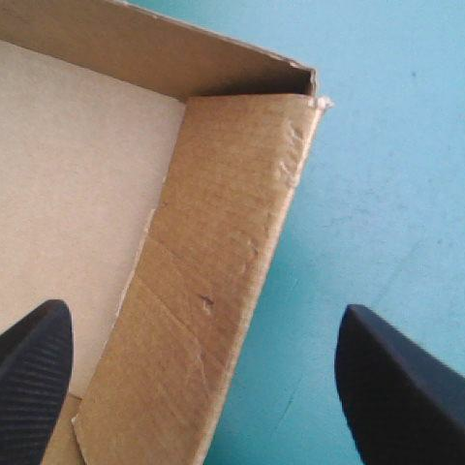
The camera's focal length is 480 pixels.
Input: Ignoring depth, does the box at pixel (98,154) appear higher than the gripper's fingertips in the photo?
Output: Yes.
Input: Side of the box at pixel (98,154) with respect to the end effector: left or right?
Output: Going by the photo, left.
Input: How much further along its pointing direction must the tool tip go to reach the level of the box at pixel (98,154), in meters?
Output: 0.158 meters from the fingertips.
